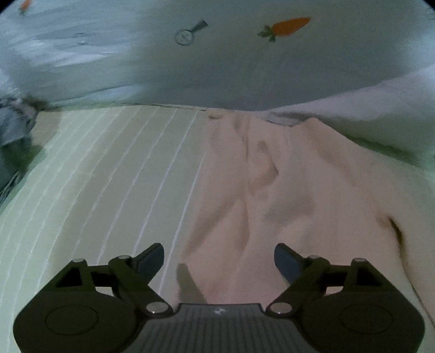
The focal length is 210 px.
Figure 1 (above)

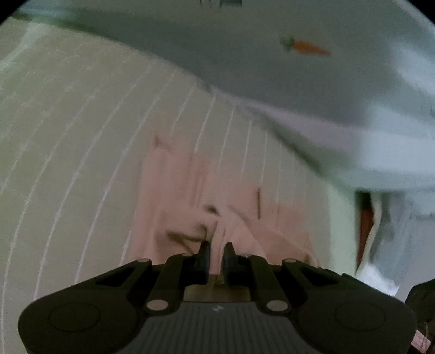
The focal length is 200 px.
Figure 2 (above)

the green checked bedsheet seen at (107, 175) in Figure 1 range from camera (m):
0.266
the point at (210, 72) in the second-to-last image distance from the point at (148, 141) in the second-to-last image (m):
0.145
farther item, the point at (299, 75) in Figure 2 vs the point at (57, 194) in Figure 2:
point at (299, 75) in Figure 2
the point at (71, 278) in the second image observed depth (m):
0.148
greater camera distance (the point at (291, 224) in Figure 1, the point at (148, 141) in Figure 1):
point at (148, 141) in Figure 1
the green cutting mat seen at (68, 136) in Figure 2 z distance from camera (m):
0.180
